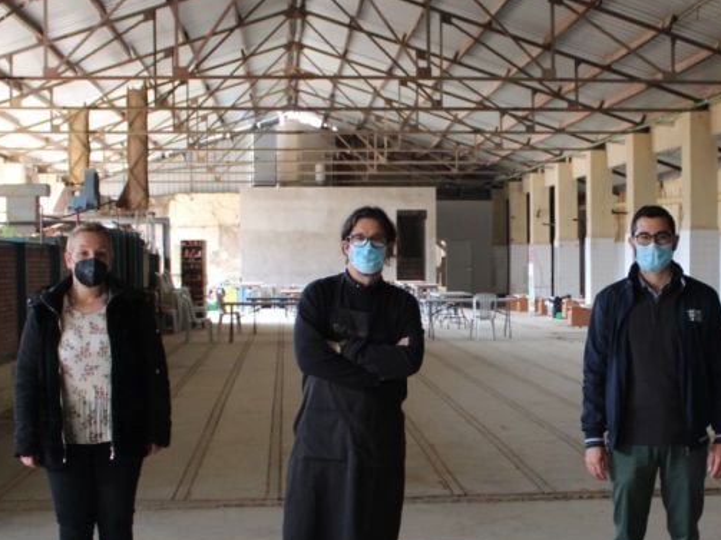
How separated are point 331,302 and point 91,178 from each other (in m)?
14.6

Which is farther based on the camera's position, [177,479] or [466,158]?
[466,158]

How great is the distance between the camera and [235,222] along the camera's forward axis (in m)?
42.2

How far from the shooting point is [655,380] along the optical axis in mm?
4000

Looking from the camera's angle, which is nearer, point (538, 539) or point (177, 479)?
point (538, 539)

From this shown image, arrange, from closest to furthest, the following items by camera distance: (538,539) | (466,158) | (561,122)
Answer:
(538,539) → (561,122) → (466,158)

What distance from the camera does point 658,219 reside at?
418 cm

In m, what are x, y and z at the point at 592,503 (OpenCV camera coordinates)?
(1.47, 1.48, 7.04)

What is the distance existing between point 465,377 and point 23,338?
11.2 meters

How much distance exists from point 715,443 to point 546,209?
103 feet

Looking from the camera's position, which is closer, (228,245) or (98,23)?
(98,23)

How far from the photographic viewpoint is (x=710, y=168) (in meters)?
21.0

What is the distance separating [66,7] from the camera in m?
19.4

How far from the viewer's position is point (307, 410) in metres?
4.13

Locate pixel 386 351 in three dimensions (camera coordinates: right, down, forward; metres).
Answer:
(0.09, 0.29, 4.08)

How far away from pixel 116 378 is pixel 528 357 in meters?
14.4

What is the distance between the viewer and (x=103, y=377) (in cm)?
441

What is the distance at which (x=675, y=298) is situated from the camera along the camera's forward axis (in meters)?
4.07

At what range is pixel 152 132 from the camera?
23586mm

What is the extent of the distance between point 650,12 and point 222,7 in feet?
29.3

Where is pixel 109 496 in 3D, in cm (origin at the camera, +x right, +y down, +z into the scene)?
(-95, 86, 442)

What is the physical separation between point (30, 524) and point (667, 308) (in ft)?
13.7

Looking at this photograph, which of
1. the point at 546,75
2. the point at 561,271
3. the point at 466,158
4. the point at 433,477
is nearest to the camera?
the point at 433,477
